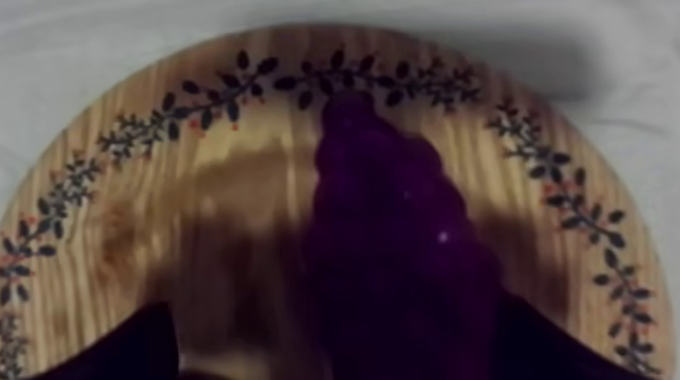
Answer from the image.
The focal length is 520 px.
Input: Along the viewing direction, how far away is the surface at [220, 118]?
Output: About 0.19 m
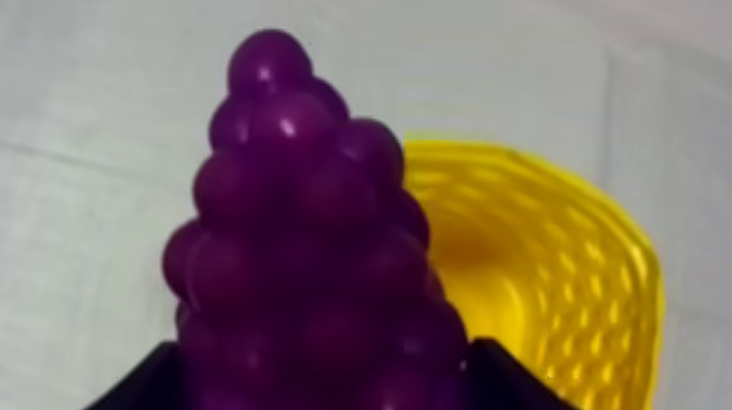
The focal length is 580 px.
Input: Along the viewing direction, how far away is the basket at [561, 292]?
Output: About 0.28 m
